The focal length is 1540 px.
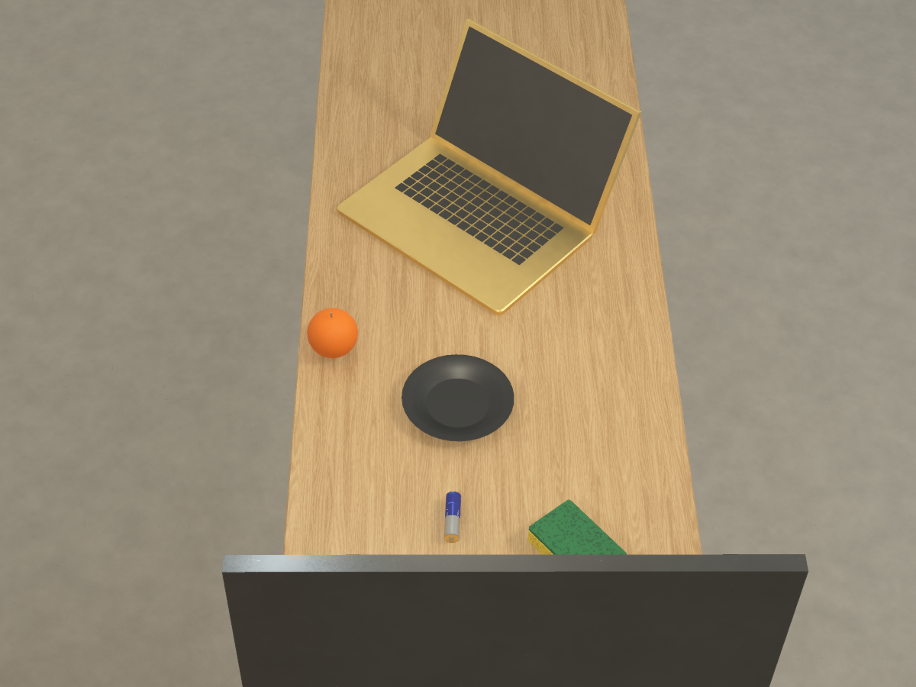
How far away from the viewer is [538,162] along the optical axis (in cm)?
247.1

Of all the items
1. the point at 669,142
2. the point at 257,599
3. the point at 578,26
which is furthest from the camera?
the point at 669,142

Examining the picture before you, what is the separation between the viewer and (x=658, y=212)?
149.76 inches

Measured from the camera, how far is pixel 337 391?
2234mm

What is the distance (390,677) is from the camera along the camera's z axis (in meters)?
1.674

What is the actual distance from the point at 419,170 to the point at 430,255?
0.196 metres

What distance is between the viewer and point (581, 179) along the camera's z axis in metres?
2.430

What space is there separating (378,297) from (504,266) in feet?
0.668

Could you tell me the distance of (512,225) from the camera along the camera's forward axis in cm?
244.9

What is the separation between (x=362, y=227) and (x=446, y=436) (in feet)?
1.471

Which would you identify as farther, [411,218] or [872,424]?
[872,424]

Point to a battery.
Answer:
(452, 517)

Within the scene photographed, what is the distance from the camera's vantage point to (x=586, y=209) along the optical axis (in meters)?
2.437

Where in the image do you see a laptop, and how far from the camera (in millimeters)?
(501, 173), 2520 millimeters

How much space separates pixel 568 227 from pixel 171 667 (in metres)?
1.193

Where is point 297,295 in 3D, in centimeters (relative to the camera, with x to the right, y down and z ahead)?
(-37.6, -11.3, 360.0)

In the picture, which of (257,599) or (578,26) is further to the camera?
(578,26)

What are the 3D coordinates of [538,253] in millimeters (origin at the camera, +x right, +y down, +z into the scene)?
(126, -142, 2410)

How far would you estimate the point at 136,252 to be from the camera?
3684mm
